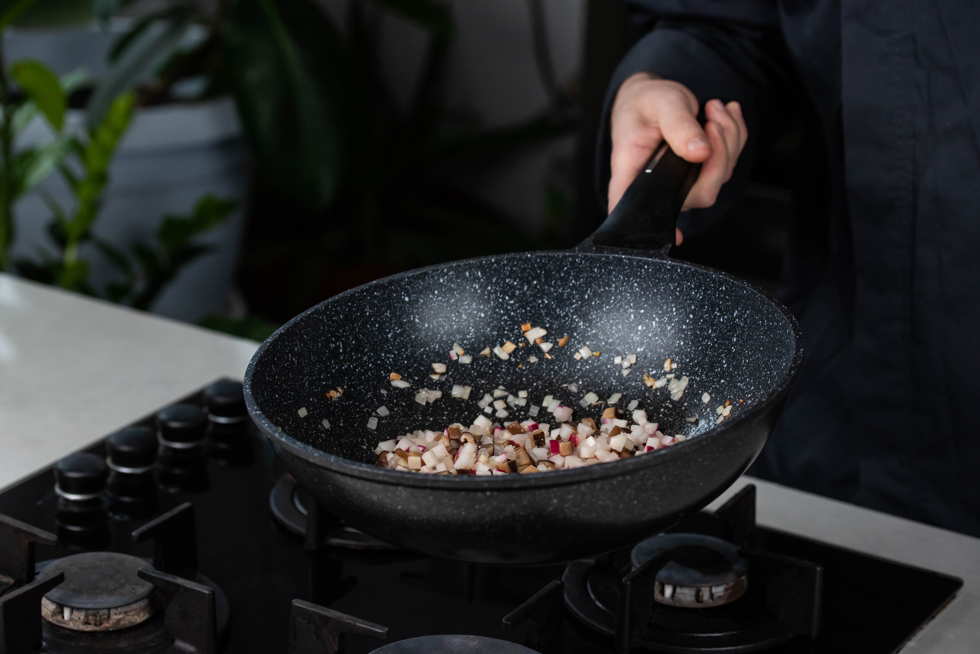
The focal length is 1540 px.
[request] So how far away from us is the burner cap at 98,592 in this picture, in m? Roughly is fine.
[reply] It's roughly 0.84 m from the lens.
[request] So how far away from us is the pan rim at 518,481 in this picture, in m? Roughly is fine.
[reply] It's roughly 0.69 m from the lens.
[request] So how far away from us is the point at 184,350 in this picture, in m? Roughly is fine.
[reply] It's roughly 1.18 m from the lens.
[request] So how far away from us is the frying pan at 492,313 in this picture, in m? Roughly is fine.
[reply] It's roughly 0.94 m from the lens.
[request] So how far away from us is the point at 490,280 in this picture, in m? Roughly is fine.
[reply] It's roughly 0.93 m from the lens.
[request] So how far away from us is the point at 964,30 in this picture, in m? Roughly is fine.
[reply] It's roughly 0.99 m from the lens.
